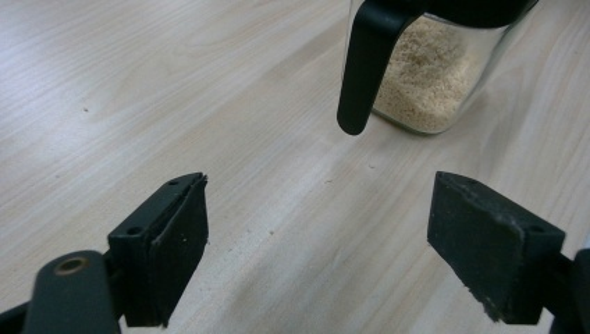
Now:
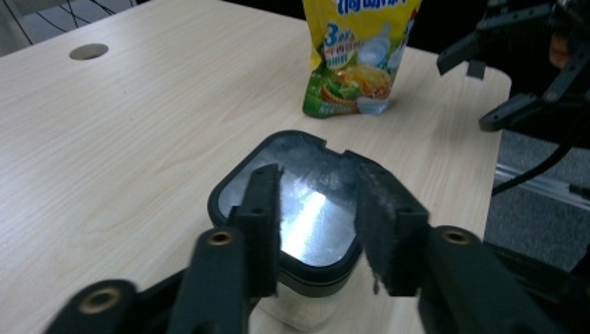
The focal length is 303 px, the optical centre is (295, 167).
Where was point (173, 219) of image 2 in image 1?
[274, 41]
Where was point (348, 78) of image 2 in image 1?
out of view
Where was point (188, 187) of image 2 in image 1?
[287, 19]
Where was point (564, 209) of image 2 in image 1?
out of view
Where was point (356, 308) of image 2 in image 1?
[478, 127]
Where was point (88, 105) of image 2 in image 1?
out of view
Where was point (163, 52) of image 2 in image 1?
out of view
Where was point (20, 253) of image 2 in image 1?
[131, 56]
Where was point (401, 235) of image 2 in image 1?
on the gripper
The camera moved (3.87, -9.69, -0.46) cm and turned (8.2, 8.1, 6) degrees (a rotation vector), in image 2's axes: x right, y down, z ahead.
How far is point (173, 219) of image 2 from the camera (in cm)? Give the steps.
Match in image 1: (274, 41)
Lens distortion: small
Corrected for the turn = (274, 41) rotated by (-8.2, -8.1, -6) degrees = (222, 92)
Shift in y = 92 − 219 = -127 px
Pixels from centre = 92 − 167 = -75 px
Depth = (focal length × move down − pixels from centre × move ahead) ÷ shift = (303 × (-9.69) − (-75) × (-0.46)) ÷ (-127) = (-2936.07 − 34.5) ÷ (-127) = -2970.57 ÷ (-127) = 23.4 cm
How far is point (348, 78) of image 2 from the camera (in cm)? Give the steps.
Match in image 1: out of view, so can't triangulate
Estimated depth ≈ 29.0 cm
